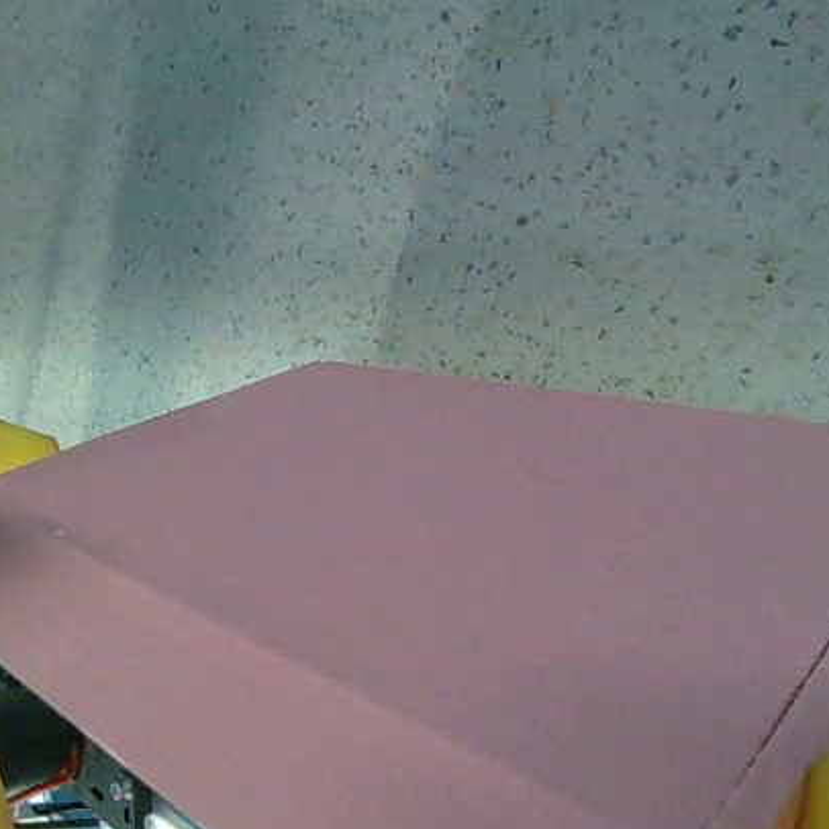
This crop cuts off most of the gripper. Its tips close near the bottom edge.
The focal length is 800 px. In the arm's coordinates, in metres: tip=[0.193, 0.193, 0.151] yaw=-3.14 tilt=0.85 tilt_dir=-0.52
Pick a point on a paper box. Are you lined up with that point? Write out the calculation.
Paper box: at (456, 644)
Going straight down, the gripper lands at: (400, 795)
Offset right in the image ~ -0.011 m (measured in the arm's xy plane; from this camera angle, the point appears right of the landing spot)
Offset up in the image ~ 0.011 m
Image right, in the arm's axes = (cos(yaw), sin(yaw)) = (cos(-3.14), sin(-3.14)) = (-1.000, -0.002)
Image up, in the arm's axes = (-sin(yaw), cos(yaw)) = (0.002, -1.000)
Move = offset right * image right + offset up * image up = -0.011 * (-1.000, -0.002) + 0.011 * (0.002, -1.000) = (0.011, -0.011) m
Target = tip + move = (0.193, 0.193) + (0.011, -0.011) = (0.204, 0.182) m
Length of the move = sqrt(0.011**2 + (-0.011)**2) = 0.016 m
Lined up (within 0.02 m)? 0.016 < 0.02, so yes
